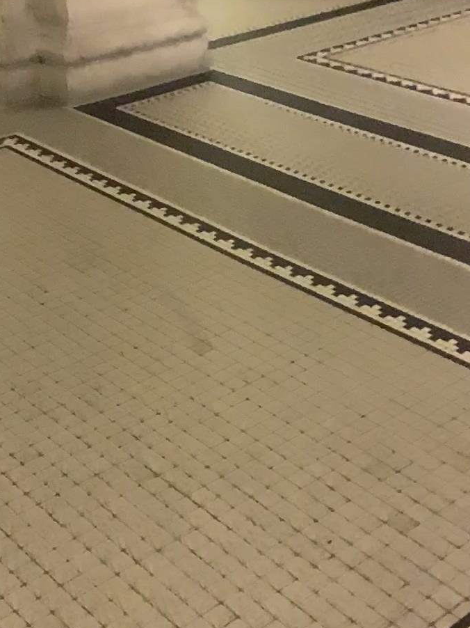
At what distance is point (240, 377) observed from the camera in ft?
8.14

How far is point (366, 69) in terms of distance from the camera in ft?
14.8

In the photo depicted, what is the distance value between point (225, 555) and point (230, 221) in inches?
58.3

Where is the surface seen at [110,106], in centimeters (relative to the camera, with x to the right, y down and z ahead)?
(-48, -80, 422)

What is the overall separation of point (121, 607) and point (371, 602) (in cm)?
42

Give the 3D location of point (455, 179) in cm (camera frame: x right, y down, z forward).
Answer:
(69, -42, 347)

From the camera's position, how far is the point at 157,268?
9.80 feet

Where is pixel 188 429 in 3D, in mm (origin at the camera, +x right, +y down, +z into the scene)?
(-96, 242, 2302)

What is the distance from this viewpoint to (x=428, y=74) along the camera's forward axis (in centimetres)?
443

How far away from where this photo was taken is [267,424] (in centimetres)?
231

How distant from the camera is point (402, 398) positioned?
2383 mm

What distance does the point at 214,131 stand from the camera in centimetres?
393

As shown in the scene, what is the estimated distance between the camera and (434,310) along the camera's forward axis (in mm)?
2725

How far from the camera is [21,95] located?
14.1 ft
